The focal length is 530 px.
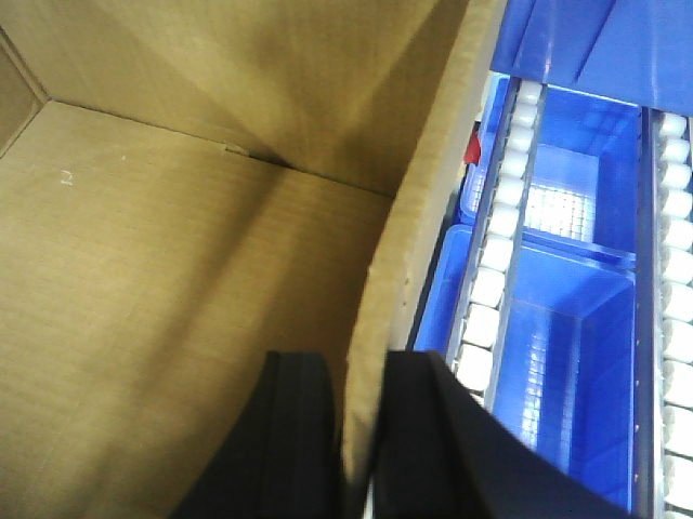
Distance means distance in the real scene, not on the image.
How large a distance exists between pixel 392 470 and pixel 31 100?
379 mm

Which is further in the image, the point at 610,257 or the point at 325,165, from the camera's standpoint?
the point at 610,257

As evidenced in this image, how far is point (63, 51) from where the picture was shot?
323 millimetres

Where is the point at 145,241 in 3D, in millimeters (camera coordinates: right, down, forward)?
(-117, 0, 316)

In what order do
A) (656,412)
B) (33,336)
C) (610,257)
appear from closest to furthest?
(33,336)
(656,412)
(610,257)

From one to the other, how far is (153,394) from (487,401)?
228mm

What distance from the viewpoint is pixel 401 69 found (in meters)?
0.240

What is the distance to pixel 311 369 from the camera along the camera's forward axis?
3.95 inches

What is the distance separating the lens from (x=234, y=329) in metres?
0.284

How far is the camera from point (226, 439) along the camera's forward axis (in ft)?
0.275

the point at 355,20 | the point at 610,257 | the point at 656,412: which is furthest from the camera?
the point at 610,257

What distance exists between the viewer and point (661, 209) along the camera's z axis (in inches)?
19.40

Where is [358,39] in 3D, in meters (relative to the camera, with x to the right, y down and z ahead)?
(0.006, -0.088, 0.233)

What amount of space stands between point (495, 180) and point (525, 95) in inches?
4.96

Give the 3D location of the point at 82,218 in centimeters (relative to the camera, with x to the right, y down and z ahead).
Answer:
(-15.9, -1.4, 32.6)

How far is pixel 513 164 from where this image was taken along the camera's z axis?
1.724ft

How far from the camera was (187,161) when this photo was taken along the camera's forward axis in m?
0.341

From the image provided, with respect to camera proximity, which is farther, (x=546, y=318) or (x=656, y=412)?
(x=546, y=318)

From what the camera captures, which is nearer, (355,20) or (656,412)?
(355,20)

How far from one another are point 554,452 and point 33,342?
31.70 inches

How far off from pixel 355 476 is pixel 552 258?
2.710 ft

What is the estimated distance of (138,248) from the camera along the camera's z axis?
0.314m

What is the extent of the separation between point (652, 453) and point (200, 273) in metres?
0.328
